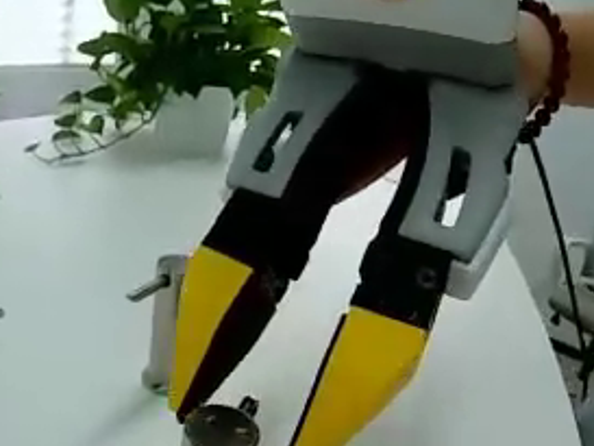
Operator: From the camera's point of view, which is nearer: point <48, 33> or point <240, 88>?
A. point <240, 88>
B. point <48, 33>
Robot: A
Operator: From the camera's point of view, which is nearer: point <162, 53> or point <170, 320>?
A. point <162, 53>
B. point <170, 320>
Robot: B
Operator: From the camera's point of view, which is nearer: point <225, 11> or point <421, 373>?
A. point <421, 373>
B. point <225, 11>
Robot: A
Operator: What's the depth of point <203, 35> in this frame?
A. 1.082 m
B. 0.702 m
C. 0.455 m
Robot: B
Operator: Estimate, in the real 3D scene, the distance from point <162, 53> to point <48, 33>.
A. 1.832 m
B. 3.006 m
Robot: B
